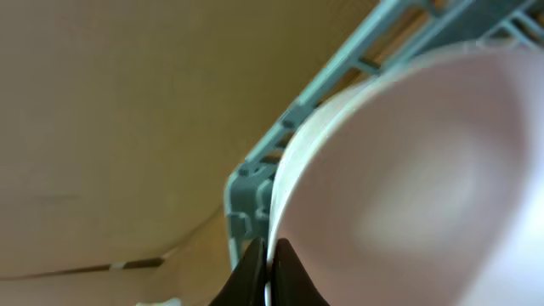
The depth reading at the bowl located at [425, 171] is 13.6 centimetres.
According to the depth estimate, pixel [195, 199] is 53.3 centimetres from the camera.
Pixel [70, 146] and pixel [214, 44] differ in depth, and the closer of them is pixel [214, 44].
